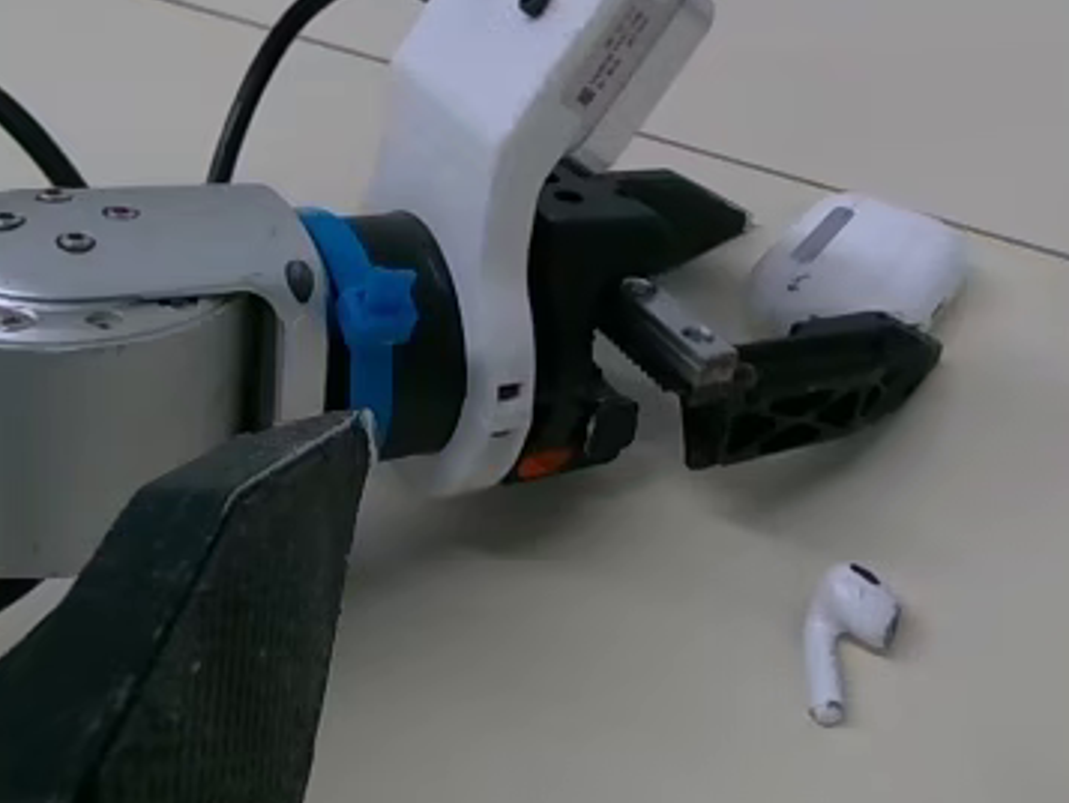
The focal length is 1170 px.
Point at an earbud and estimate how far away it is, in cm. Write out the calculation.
Position in the image: (851, 621)
Edge pixels: (808, 708), (874, 577)
Span in pixels = √((874 - 808)² + (708 - 577)²) = 147 px
Real span ≈ 2.8 cm
Distance from the camera = focal length × real span / span in pixels = 1170 × 2.8 / 147 = 22.3 cm
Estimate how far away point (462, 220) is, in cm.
20.2
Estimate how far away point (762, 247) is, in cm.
31.8
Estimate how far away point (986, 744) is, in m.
0.207
